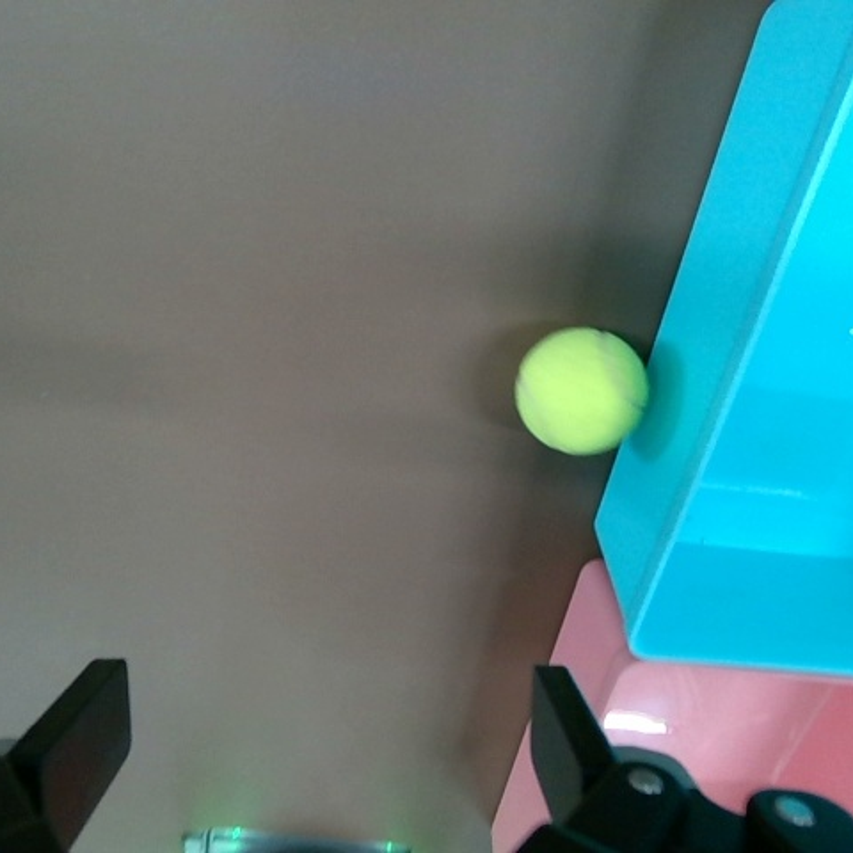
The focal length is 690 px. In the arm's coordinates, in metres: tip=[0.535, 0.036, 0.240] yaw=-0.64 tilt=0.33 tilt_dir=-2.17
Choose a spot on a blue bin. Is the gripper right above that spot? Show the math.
Blue bin: pixel (773, 510)
Going straight down, the gripper lands at: (350, 346)
Offset right in the picture ≈ 0.272 m
Offset up in the picture ≈ -0.116 m
Picture right, in the arm's axes = (cos(yaw), sin(yaw)) = (cos(-0.64), sin(-0.64)) = (0.802, -0.597)
Picture up, in the arm's axes = (-sin(yaw), cos(yaw)) = (0.597, 0.802)
Move = offset right × picture right + offset up × picture up = 0.272 × (0.802, -0.597) + (-0.116) × (0.597, 0.802) = (0.149, -0.255) m
Target = tip + move = (0.535, 0.036) + (0.149, -0.255) = (0.684, -0.219) m
Length of the move = √(0.149² + (-0.255)²) = 0.295 m
Lined up (within 0.02 m)? 0.295 ≥ 0.02, so no
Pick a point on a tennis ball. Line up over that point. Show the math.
Tennis ball: pixel (580, 386)
Going straight down, the gripper lands at: (350, 346)
Offset right in the picture ≈ 0.121 m
Offset up in the picture ≈ -0.011 m
Picture right, in the arm's axes = (cos(yaw), sin(yaw)) = (cos(-0.64), sin(-0.64)) = (0.802, -0.597)
Picture up, in the arm's axes = (-sin(yaw), cos(yaw)) = (0.597, 0.802)
Move = offset right × picture right + offset up × picture up = 0.121 × (0.802, -0.597) + (-0.011) × (0.597, 0.802) = (0.090, -0.081) m
Target = tip + move = (0.535, 0.036) + (0.090, -0.081) = (0.625, -0.045) m
Length of the move = √(0.090² + (-0.081)²) = 0.121 m
Lined up to begin with (within 0.02 m)? 0.121 ≥ 0.02, so no
